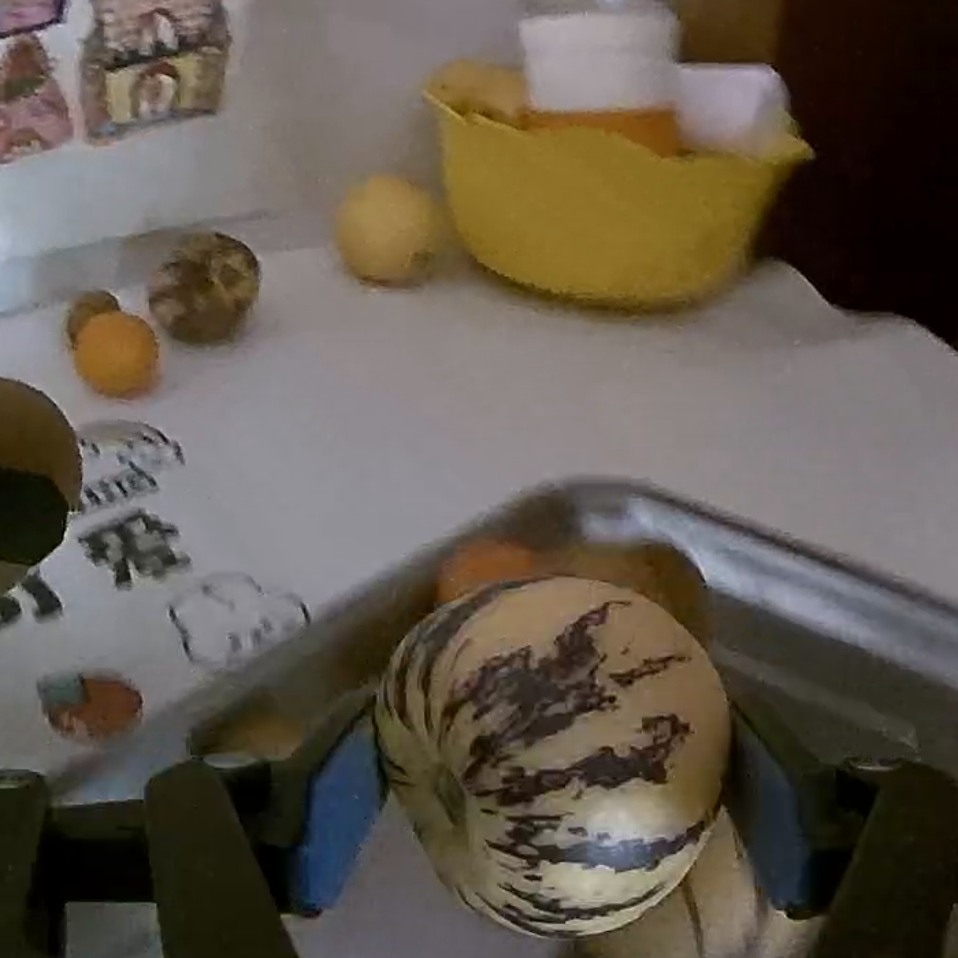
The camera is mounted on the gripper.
If the frame were rotated by one half-turn, where would the striped fruit at (554, 730) sit relative to the yellow-green fruit at (387, 218), right or left? Return JSON. -> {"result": "left"}
Does a band rising from the image's bottom edge touch the yellow-green fruit at (387, 218) before it touches the striped fruit at (554, 730)? Return JSON. -> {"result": "no"}
Suppose the yellow-green fruit at (387, 218) gets towed away from the striped fruit at (554, 730). Which side of the yellow-green fruit at (387, 218) is at the back, left or right? Return JSON. -> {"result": "right"}
